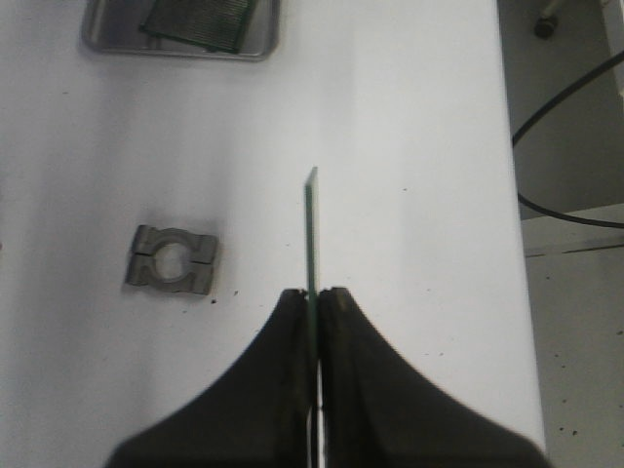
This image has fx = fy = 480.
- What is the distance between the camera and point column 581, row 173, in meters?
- around 1.196 metres
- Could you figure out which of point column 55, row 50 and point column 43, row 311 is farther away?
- point column 55, row 50
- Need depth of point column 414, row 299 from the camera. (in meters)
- around 0.319 metres
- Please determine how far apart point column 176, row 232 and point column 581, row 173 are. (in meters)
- around 1.167 metres
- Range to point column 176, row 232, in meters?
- around 0.313 metres
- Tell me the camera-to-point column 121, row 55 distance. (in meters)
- around 0.362 metres
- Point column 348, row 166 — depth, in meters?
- around 0.345 metres
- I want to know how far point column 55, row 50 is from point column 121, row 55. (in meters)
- around 0.049 metres
